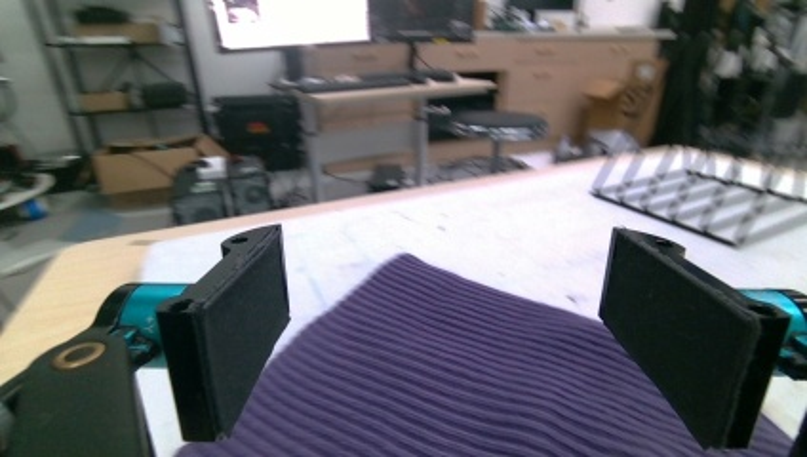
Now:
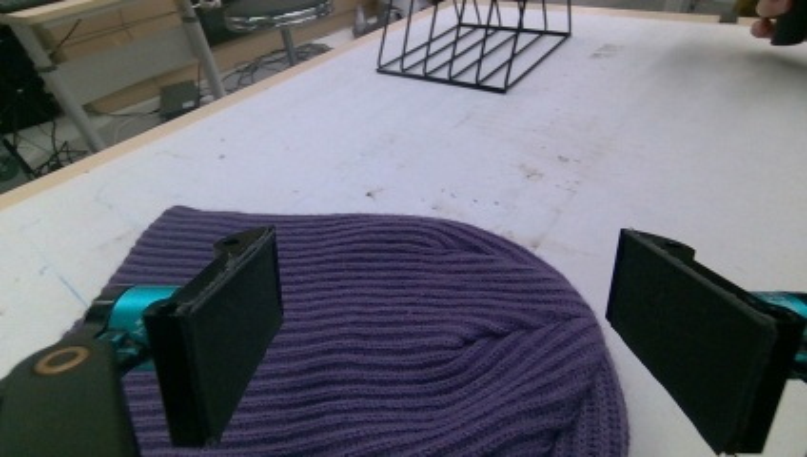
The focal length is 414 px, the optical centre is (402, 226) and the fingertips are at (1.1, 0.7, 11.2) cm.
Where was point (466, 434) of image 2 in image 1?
out of view
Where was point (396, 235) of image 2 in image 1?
[602, 339]
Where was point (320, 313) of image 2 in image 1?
[521, 380]
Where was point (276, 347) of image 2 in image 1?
[479, 393]
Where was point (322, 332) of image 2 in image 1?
[523, 397]
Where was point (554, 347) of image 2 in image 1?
out of view
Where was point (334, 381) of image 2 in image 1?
[527, 444]
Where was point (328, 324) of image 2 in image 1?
[528, 392]
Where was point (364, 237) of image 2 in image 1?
[571, 331]
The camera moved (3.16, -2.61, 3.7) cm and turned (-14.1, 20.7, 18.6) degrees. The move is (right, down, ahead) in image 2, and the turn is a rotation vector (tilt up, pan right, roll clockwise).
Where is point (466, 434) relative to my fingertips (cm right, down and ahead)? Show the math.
In image 1: out of view, so can't triangulate
Depth ≈ 14.5 cm
Right of the camera = (x - centre x) · depth / focal length = (466 - 402) · 14.5 / 414 = 2.2 cm
Down from the camera = (y - centre y) · depth / focal length = (434 - 226) · 14.5 / 414 = 7.3 cm
From the fingertips = (right, down, depth) - fingertips = (2.2, 7.3, 14.5) - (1.1, 0.7, 11.2) = (1.1, 6.6, 3.3) cm
Between the fingers? no
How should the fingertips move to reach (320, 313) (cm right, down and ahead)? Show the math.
In image 1: (521, 380)
Lens distortion: small
With the camera's turn undone = (521, 380) rotated by (14.1, -20.7, -18.6) degrees = (391, 250)
Parallax in x = 391 - 320 = 71 px
Pixels from centre = 391 - 402 = -11 px
Depth = (focal length · move right - pixels from centre · move ahead) / parallax = (414 · 3.16 - (-11) · 3.7) / 71 = (1308.24 - (-40.7)) / 71 = 1348.94 / 71 = 19.0 cm
Right of the camera = (x - centre x) · depth / focal length = (320 - 402) · 19.0 / 414 = -3.8 cm
Down from the camera = (y - centre y) · depth / focal length = (313 - 226) · 19.0 / 414 = 4.0 cm
From the fingertips = (right, down, depth) - fingertips = (-3.8, 4.0, 19.0) - (1.1, 0.7, 11.2) = (-4.9, 3.3, 7.8) cm
Between the fingers? no
